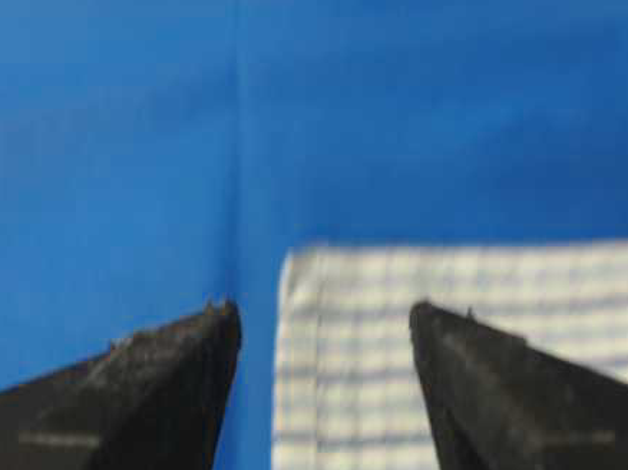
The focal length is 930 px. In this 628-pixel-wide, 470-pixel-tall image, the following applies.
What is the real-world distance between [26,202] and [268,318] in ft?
0.48

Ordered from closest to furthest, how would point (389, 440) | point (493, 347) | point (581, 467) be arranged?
point (581, 467), point (493, 347), point (389, 440)

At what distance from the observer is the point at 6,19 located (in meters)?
0.55

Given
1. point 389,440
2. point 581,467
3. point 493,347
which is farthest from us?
point 389,440

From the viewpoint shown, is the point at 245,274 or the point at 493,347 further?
the point at 245,274

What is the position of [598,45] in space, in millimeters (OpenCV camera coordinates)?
(147, -98, 482)

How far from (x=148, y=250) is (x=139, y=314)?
35 mm

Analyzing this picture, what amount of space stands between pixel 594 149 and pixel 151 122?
0.22 metres

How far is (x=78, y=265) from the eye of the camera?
44.8 cm

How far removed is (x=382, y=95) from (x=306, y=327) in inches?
5.53

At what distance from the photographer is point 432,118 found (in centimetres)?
47.0

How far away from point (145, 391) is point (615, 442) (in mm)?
51

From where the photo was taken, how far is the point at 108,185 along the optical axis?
47.2 centimetres

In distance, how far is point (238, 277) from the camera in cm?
43.4

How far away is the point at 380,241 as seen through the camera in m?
0.43

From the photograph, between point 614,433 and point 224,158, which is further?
point 224,158

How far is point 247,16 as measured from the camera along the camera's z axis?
0.52 metres

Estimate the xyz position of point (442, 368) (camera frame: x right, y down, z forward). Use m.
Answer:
(0.018, 0.018, 0.127)

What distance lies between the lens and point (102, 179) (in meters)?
0.47

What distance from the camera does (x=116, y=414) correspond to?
9.6cm

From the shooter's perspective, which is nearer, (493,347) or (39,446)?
(39,446)

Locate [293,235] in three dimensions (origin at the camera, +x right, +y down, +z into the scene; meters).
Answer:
(-0.010, 0.000, 0.442)
